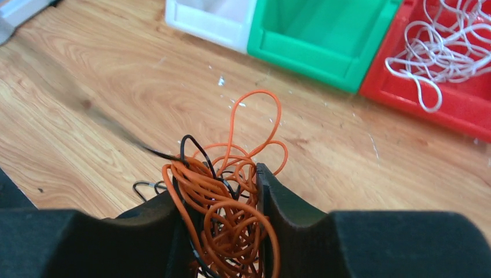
Along the tool axis, the white bin located at (215, 20) sits beyond the tool tip by 20 centimetres.
Measured left/right from the fingertips, the green rectangular bin located at (318, 37) sits 9 centimetres to the right.
The along-axis distance from the fingertips to the red rectangular bin located at (462, 114) works out to 6 centimetres.
To be in line with the red rectangular bin located at (462, 114), the fingertips should slide 18 centimetres to the right.
The along-axis distance from the fingertips to the green rectangular bin located at (318, 37) works out to 20 centimetres.
Horizontally, the white bin located at (215, 20) is offset from the gripper to the left.
